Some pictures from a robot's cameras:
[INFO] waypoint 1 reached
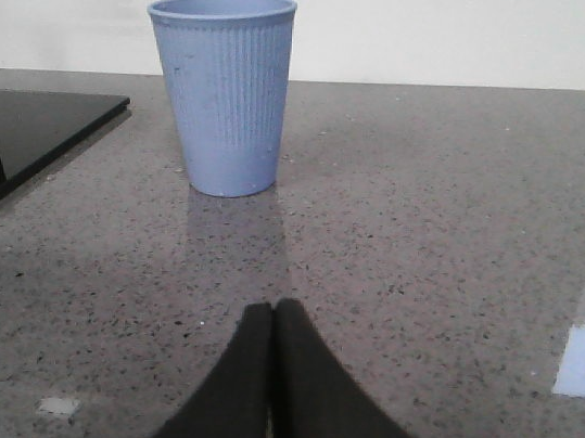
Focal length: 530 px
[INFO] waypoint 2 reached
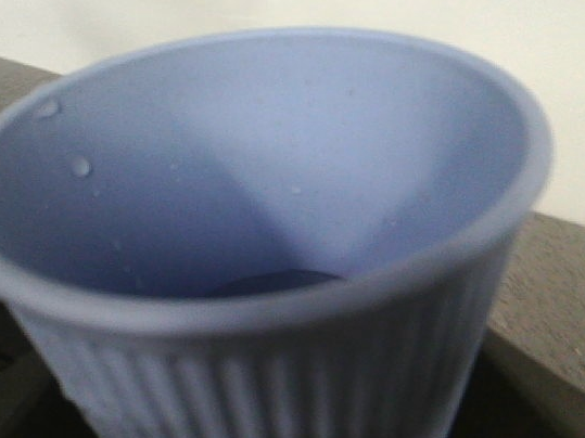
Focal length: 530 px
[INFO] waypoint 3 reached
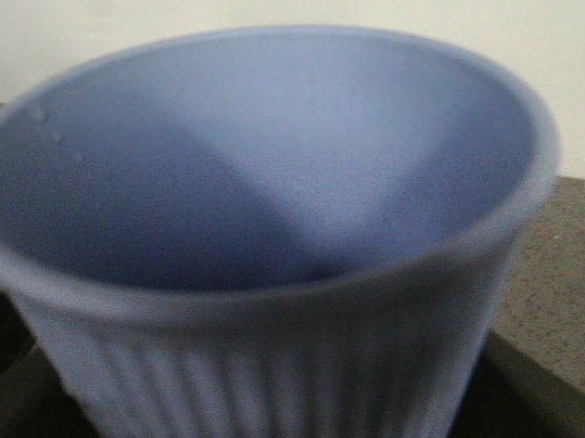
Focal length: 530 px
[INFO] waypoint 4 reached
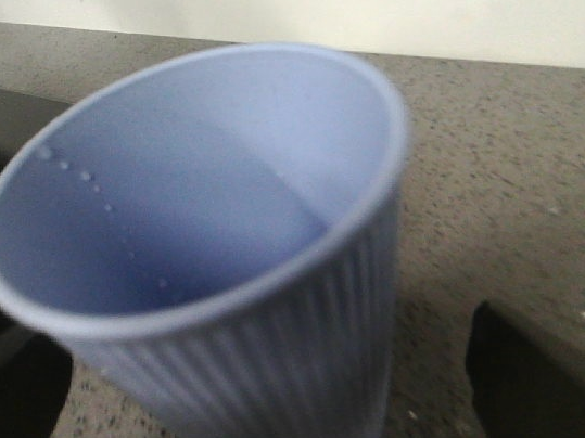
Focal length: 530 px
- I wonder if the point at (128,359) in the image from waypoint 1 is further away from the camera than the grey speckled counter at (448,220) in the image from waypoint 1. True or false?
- false
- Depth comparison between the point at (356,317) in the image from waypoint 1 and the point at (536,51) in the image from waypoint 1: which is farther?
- That would be the point at (536,51) in the image from waypoint 1.
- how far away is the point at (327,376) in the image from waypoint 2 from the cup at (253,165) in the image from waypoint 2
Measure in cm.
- They're about 7 cm apart.
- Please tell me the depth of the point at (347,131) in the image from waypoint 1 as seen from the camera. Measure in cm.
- I'd estimate 42 cm.
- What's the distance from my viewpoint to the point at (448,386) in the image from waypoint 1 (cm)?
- 20 cm or so.
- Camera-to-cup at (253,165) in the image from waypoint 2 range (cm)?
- 13 cm, roughly.
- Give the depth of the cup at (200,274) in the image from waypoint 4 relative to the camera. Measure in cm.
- Estimated at 15 cm.
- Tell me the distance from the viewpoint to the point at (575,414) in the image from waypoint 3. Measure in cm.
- The camera is 7 cm from the point at (575,414) in the image from waypoint 3.
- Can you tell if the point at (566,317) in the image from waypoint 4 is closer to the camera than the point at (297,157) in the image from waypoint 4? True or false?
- false
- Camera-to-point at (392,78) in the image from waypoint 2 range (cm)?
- 11 cm or so.
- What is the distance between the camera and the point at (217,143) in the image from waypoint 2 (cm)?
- Somewhere near 12 cm.
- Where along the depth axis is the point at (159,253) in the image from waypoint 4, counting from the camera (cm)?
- Estimated at 14 cm.
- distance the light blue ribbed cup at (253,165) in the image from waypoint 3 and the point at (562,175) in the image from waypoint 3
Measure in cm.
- About 35 cm, straight-line.
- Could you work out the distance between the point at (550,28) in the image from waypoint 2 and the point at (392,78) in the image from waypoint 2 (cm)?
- The distance is about 23 cm.
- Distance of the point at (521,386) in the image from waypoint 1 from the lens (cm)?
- It's roughly 20 cm from the lens.
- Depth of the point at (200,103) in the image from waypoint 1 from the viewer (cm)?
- That's 29 cm.
